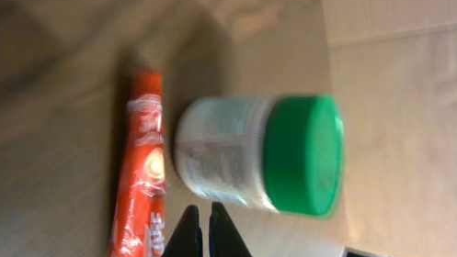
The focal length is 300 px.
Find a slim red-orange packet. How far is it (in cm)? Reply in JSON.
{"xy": [140, 212], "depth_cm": 14.5}
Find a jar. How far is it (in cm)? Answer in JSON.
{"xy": [258, 154], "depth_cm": 14.8}
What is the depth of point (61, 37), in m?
0.131
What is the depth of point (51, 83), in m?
0.127
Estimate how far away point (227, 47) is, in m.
0.238
